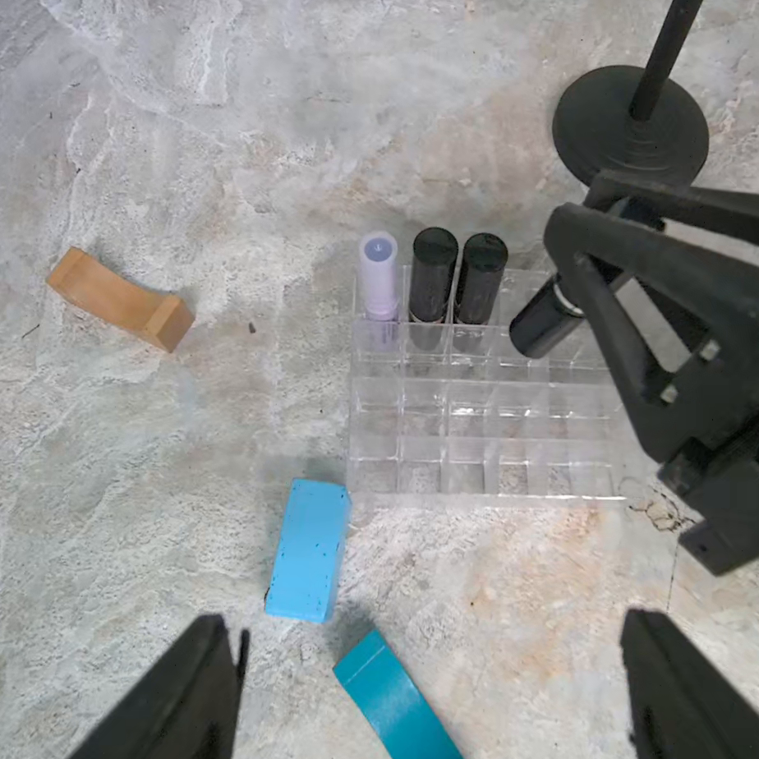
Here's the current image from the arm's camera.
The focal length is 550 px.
Would pushing the wooden block located at (147, 312) to the right, as seen from the camera, move it toward the light blue block located at (301, 596)? Format: JSON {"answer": "yes"}
Someone behind the camera is looking at the light blue block located at (301, 596). Which way should they turn their head to see the wooden block located at (147, 312), left or right? Format: JSON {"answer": "left"}
